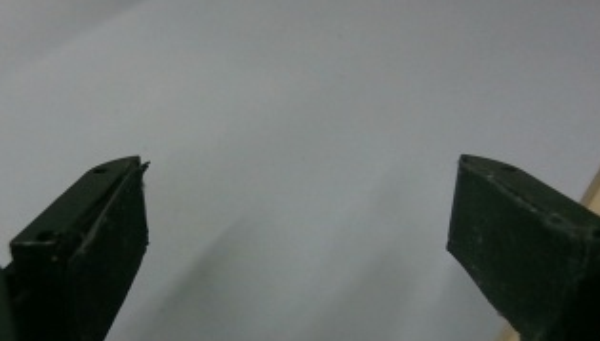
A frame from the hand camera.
Q: Assess if the spot at (360, 174) is at a larger distance from the camera than the spot at (336, 14).
A: no
Q: In this image, which is closer: the spot at (71, 176) or the pale desk sheet @ (292, 92)?
A: The nearer one is the spot at (71, 176).
Q: What's the straight distance from the spot at (570, 260) over to the pale desk sheet @ (292, 92), in metres? A rough figure will do.
A: I get 0.11 meters.
Q: For this image, determine the depth of the spot at (570, 260). Give it in metres. A rough figure will do.
A: I'd say 0.07 meters.
